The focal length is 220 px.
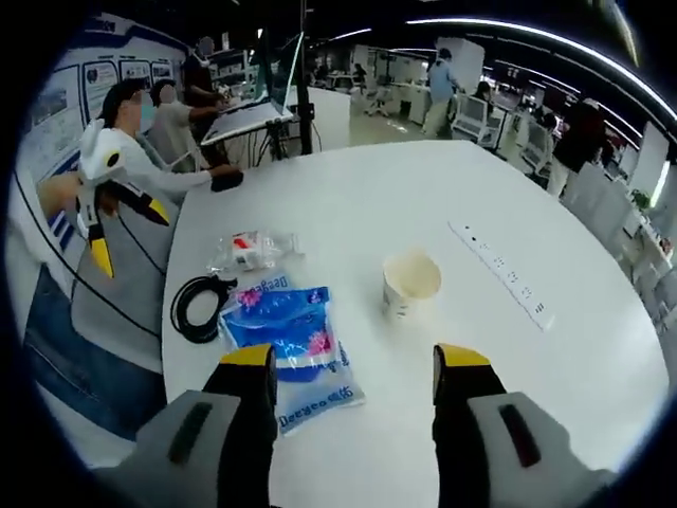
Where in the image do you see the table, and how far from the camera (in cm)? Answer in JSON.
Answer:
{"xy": [350, 202], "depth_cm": 47.7}

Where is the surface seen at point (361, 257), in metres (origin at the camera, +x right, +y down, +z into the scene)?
(0.019, 0.017, 0.368)

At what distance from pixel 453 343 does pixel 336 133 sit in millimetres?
2162

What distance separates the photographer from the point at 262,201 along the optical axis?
1.584 ft

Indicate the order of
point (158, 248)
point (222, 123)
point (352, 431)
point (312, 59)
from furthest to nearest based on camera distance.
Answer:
point (312, 59) > point (222, 123) > point (158, 248) > point (352, 431)

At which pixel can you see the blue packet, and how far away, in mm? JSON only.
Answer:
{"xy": [291, 340], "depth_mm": 242}

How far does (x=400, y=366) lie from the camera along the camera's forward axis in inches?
9.55

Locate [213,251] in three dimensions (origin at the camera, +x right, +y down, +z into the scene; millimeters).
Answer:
(-263, 8, 373)

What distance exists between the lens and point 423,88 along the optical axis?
122.69 inches

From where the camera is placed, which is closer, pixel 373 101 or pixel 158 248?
pixel 158 248

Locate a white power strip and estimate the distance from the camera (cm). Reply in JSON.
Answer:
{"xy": [502, 275], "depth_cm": 33.7}

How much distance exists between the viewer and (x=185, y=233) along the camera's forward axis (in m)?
0.41

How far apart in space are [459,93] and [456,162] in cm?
268.8

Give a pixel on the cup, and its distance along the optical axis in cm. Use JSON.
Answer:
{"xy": [409, 283], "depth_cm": 24.1}

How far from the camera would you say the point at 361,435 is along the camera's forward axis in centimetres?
18.2

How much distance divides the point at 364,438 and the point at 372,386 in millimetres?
67

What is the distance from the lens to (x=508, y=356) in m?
0.23

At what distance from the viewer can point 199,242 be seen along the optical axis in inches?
15.26

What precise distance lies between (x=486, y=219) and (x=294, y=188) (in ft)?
1.52

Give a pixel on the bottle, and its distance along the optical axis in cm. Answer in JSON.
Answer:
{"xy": [250, 251], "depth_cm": 31.0}

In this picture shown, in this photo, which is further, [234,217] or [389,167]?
[389,167]

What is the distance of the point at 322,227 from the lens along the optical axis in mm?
420
